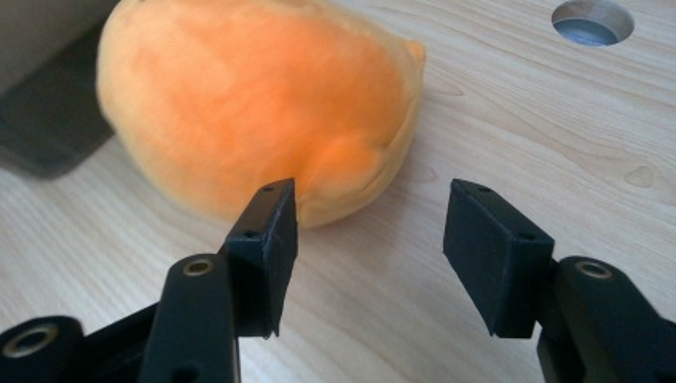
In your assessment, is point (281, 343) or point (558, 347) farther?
point (281, 343)

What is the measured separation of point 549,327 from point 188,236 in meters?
0.18

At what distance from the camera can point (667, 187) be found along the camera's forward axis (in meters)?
0.18

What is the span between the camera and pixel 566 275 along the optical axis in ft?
0.22

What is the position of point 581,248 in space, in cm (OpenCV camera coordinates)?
(12.1, 2.8, 17.0)

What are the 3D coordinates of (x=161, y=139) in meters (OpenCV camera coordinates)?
(-0.070, -0.020, 0.138)

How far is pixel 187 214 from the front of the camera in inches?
8.22

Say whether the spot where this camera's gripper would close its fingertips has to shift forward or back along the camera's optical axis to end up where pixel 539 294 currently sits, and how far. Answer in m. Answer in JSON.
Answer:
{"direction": "back", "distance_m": 0.038}

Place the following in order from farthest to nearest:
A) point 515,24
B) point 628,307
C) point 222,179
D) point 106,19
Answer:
point 106,19, point 515,24, point 222,179, point 628,307

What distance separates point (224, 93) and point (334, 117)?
43mm

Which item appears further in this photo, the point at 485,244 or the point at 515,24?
the point at 515,24

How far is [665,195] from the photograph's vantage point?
0.581 ft

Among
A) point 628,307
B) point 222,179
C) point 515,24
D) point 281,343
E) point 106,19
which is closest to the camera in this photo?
point 628,307

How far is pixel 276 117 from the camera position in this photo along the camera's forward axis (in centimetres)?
13.3

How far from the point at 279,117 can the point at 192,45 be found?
0.04m

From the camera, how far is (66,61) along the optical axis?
0.967 feet

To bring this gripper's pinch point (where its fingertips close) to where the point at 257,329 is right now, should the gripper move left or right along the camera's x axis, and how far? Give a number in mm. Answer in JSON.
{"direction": "left", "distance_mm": 27}

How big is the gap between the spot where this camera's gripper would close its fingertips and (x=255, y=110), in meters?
0.06

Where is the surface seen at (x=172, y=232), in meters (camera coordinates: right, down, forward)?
(-0.097, 0.024, 0.204)

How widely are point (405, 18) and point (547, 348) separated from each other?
255 mm

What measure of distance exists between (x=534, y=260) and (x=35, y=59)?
0.40 metres

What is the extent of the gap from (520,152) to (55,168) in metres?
0.30

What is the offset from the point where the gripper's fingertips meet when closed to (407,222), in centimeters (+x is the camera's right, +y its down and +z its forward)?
(2.9, 1.1, 7.6)

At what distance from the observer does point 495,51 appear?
237 millimetres

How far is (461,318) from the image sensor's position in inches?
6.41

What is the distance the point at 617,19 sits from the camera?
242mm

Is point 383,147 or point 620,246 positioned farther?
point 620,246
